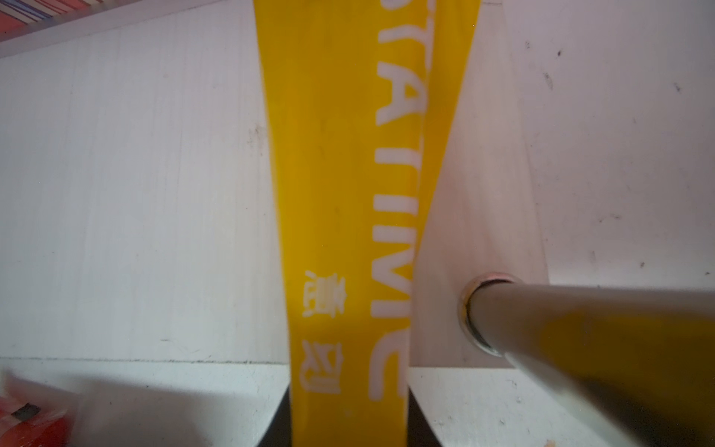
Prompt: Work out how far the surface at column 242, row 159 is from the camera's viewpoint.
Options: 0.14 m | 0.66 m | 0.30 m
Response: 0.14 m

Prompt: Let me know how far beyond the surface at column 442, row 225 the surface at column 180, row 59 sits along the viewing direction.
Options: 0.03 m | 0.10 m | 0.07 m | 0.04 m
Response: 0.04 m

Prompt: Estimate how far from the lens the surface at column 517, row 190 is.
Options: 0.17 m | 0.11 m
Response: 0.11 m

